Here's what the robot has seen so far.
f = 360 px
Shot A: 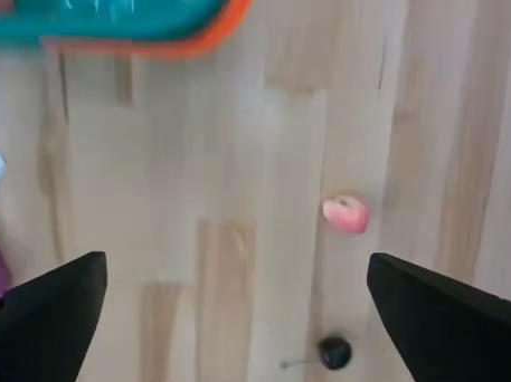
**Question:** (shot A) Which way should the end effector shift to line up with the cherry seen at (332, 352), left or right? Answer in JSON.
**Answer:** {"result": "right"}

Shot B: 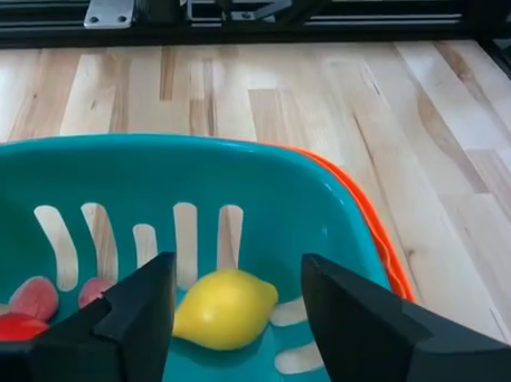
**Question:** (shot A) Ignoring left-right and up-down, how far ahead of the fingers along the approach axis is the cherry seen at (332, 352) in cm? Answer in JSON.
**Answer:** {"result_cm": 12.5}

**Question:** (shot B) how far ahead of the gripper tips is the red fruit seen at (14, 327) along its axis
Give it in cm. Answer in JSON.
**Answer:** {"result_cm": 4.6}

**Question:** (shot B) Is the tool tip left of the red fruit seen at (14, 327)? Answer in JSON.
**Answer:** {"result": false}

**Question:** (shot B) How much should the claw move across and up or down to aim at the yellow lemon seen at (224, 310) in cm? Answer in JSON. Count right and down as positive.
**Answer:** {"right_cm": -0.1, "down_cm": 6.0}

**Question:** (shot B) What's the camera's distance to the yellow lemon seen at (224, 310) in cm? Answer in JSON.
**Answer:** {"result_cm": 18.7}

